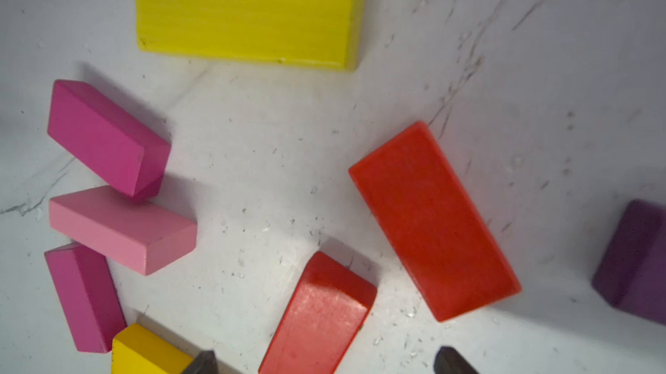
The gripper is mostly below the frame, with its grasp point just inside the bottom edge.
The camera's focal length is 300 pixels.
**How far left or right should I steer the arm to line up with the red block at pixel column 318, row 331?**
Left 0.003 metres.

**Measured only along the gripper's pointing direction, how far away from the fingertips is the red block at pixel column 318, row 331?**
0.023 metres.

